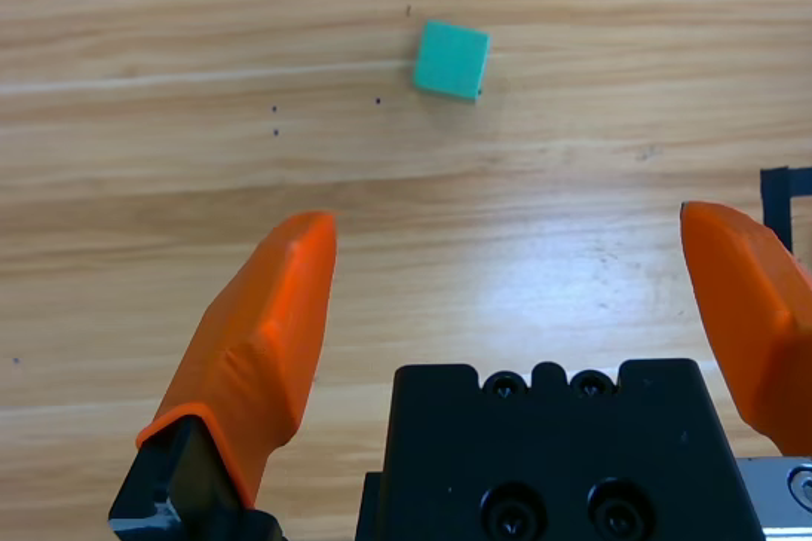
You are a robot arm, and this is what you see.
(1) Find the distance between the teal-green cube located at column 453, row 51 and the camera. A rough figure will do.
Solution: approximately 0.35 m
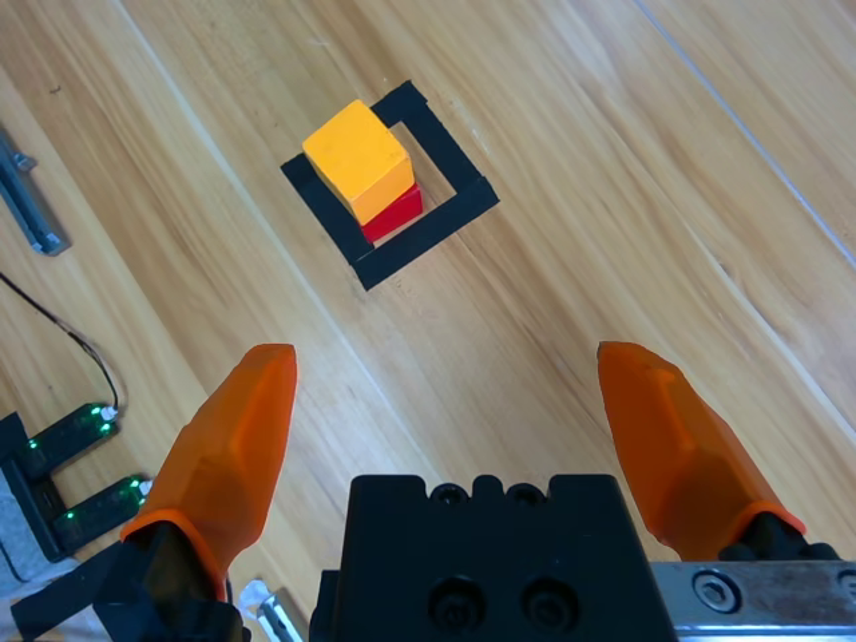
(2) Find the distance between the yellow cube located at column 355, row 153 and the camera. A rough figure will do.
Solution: approximately 0.26 m
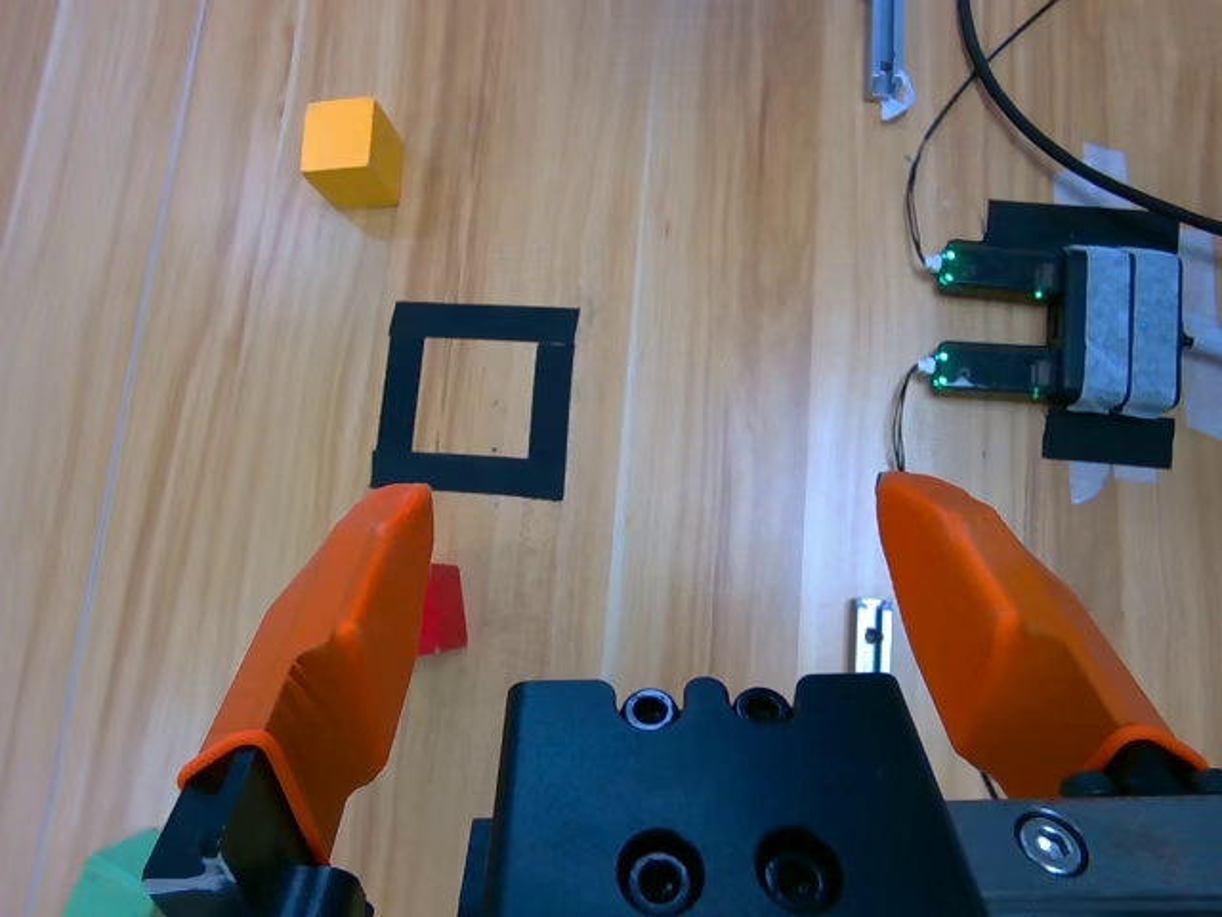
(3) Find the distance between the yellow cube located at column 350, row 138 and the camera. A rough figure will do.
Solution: approximately 0.39 m
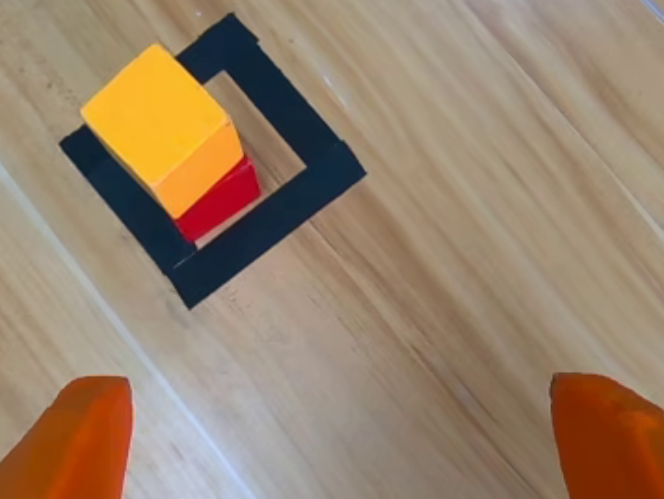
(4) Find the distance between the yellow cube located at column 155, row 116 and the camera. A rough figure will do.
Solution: approximately 0.26 m
